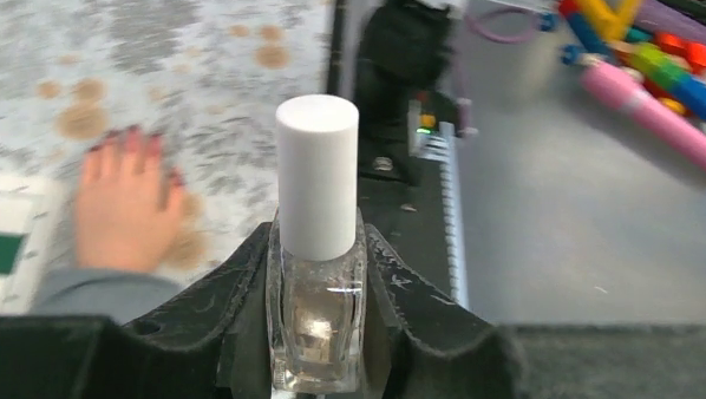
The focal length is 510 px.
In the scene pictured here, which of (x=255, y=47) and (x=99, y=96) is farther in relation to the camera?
(x=255, y=47)

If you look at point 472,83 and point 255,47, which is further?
point 472,83

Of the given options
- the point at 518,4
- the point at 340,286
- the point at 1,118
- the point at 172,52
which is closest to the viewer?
the point at 340,286

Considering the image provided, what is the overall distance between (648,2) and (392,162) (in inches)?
20.04

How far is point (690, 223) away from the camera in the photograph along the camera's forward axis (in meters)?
0.604

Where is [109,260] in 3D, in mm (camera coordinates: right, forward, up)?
(-187, 380, -46)

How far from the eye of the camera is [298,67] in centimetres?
58.7

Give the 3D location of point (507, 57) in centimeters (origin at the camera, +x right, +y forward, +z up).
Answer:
(20.7, 68.5, 19.2)

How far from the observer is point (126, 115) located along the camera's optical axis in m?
0.496

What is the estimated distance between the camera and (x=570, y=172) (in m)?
0.600

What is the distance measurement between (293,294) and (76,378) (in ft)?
0.235

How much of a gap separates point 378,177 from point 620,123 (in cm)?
35.8

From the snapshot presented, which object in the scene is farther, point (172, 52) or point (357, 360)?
point (172, 52)

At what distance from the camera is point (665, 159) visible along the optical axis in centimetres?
65.0

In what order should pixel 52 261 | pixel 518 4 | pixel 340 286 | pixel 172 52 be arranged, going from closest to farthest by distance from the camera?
pixel 340 286, pixel 52 261, pixel 172 52, pixel 518 4

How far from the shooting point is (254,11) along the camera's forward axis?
0.619 metres

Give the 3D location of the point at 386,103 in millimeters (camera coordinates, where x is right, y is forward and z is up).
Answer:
(34, 530, 101)

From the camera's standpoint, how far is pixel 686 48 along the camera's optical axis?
0.751 m

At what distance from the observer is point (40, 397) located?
31 mm

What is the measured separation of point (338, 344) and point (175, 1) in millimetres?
597

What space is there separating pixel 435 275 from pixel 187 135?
279 millimetres

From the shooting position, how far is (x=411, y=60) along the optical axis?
1.498ft

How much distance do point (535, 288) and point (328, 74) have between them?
322mm
